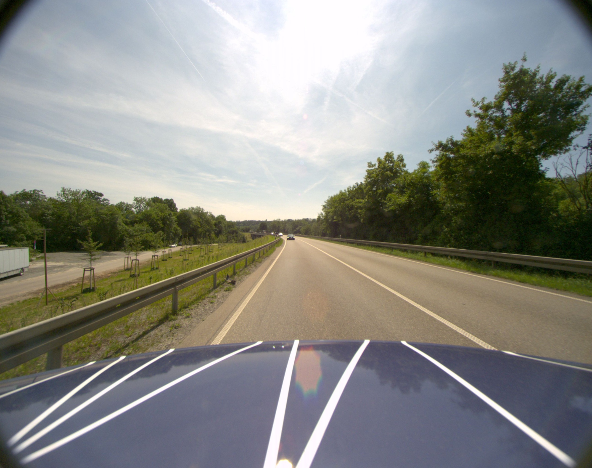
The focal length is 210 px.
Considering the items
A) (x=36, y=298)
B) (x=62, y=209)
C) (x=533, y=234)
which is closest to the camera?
(x=533, y=234)

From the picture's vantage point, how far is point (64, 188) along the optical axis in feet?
190

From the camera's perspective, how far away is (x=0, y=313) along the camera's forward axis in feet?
38.2

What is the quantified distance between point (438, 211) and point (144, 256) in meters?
54.0

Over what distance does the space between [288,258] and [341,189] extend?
3029 centimetres

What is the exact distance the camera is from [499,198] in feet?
31.4

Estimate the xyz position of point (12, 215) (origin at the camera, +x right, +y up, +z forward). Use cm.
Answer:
(-5262, 385, 3841)

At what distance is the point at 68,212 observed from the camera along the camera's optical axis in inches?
2305

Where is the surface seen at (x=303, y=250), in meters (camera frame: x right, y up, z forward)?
(0.64, -1.35, 20.31)

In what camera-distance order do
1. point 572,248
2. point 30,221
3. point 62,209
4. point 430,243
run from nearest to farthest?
point 572,248 → point 430,243 → point 30,221 → point 62,209

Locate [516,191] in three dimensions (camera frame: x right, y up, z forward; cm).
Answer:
(875, 177, 831)

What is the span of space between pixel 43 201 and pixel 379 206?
78.6m

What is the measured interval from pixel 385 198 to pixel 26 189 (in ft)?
264

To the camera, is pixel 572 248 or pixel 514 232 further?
pixel 514 232

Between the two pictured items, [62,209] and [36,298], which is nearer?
[36,298]

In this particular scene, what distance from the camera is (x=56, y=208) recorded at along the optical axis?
53792 mm

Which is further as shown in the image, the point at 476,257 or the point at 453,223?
the point at 453,223

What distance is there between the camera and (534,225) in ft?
29.7

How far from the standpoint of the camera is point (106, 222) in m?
58.3

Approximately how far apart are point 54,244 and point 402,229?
80882 mm

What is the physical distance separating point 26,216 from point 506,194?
67305 mm

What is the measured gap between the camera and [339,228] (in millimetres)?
45004

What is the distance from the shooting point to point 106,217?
58141 millimetres
